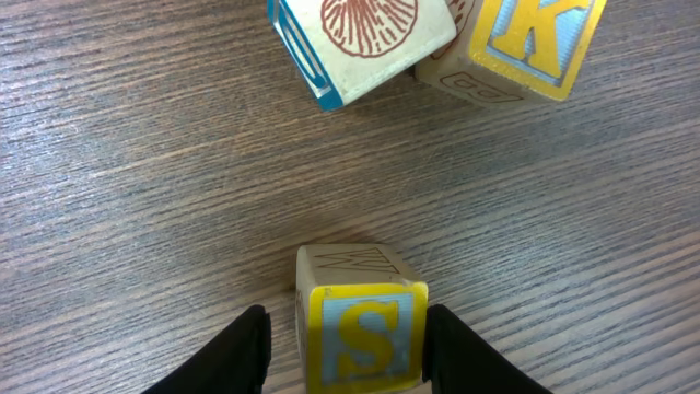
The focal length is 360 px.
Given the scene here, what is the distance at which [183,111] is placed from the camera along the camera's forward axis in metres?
0.10

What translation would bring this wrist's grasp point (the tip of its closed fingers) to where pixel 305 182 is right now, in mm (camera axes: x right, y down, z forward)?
(-13, -38, 11)

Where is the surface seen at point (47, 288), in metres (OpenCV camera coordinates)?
(-0.083, 0.025, 0.096)

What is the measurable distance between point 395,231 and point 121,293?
0.08m

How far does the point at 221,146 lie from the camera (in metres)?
0.10

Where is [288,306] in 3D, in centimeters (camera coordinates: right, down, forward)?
(-2.0, 3.4, 11.2)

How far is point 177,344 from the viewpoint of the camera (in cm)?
10.6

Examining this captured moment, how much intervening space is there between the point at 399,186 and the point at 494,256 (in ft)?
0.15

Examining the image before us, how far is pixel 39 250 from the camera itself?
94 mm

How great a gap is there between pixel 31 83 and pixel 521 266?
0.512 ft

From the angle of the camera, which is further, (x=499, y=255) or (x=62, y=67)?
(x=499, y=255)

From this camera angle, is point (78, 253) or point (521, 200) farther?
point (521, 200)

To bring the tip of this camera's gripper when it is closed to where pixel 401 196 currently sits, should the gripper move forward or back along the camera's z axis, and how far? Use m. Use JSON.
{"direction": "forward", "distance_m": 0.018}

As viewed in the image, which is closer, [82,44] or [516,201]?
[82,44]

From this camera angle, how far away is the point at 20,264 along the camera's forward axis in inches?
3.67

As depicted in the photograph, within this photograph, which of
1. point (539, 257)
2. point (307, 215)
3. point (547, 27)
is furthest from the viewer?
point (539, 257)

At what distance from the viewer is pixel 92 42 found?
8.8 cm

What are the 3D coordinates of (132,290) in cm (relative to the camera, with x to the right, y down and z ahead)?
(-6.3, 2.6, 10.1)

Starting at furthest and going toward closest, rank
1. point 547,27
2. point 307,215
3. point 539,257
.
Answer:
point 539,257
point 307,215
point 547,27

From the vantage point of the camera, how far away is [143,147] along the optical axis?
0.10 m

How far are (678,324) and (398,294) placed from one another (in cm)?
15.3

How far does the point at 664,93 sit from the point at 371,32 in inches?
4.87

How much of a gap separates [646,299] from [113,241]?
197 mm

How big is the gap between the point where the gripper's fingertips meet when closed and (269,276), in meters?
0.03

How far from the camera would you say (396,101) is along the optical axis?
0.11m

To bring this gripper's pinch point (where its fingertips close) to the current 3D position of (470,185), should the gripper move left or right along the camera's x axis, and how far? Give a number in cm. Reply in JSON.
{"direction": "right", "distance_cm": 4.1}

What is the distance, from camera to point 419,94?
4.28 inches
